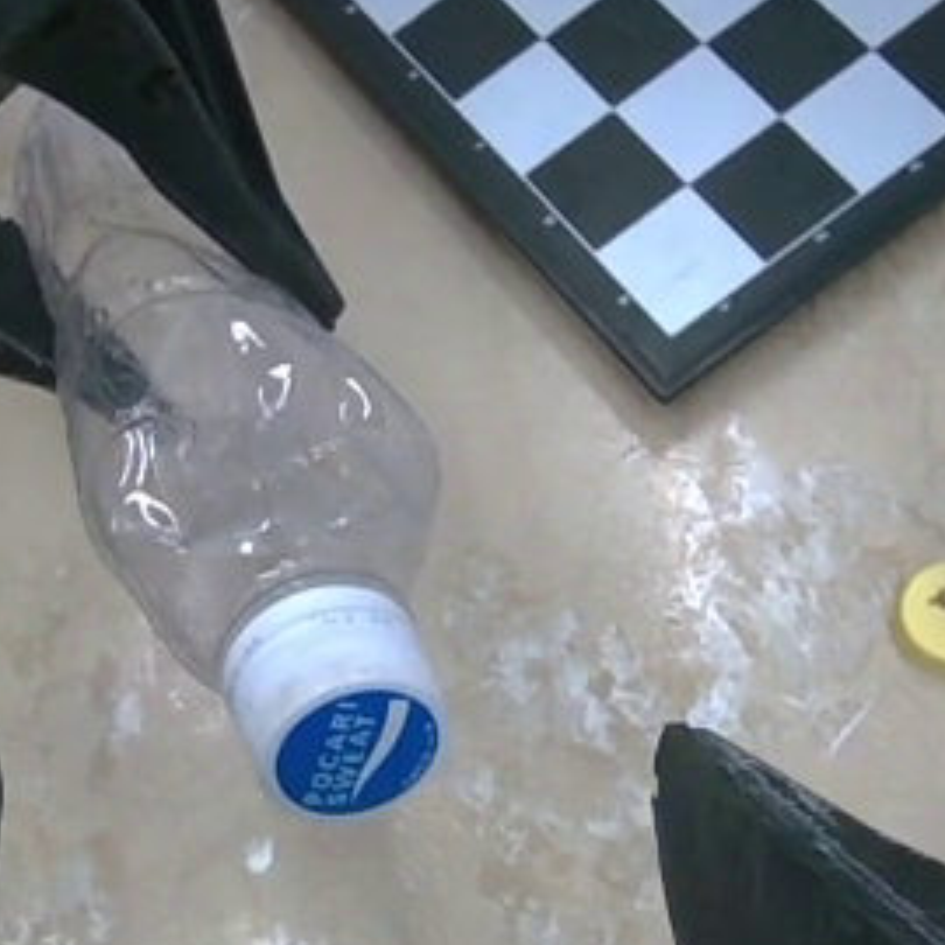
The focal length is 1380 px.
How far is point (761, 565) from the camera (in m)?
0.398
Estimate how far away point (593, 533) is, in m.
0.410
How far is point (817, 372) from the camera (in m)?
0.411
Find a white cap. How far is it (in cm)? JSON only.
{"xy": [327, 677], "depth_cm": 19.3}
